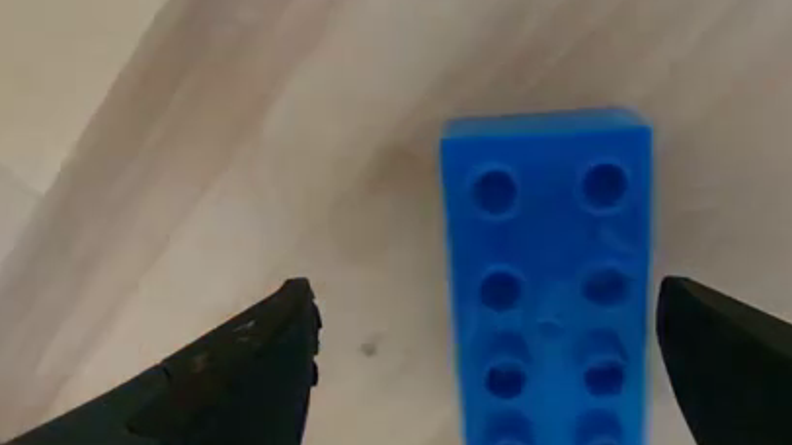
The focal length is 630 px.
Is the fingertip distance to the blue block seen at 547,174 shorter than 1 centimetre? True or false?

false

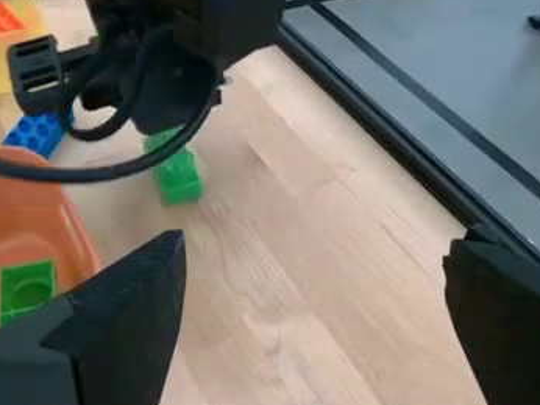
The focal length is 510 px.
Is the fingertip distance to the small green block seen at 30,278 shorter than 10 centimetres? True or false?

false

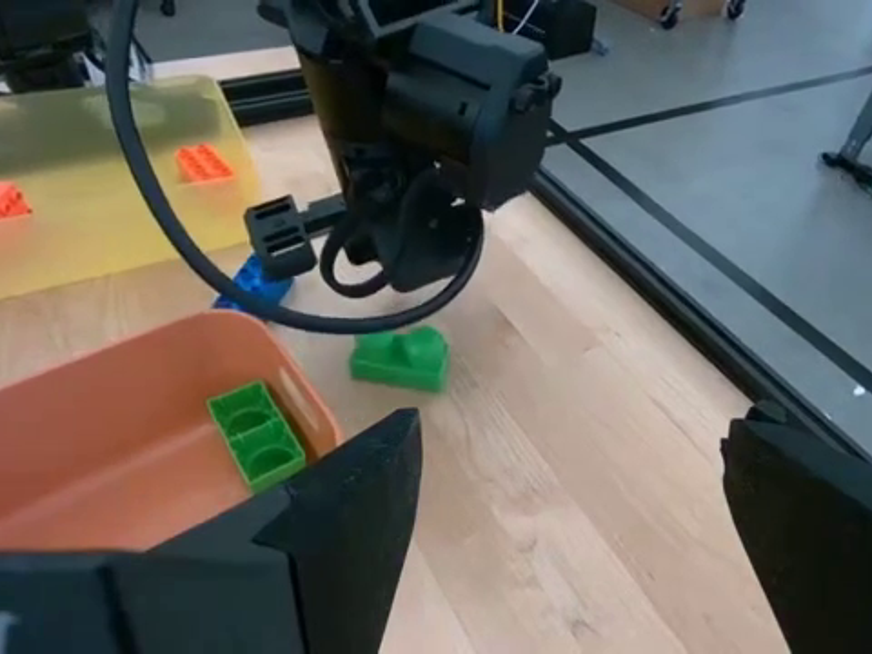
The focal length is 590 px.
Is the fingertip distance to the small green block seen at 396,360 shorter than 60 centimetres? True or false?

true

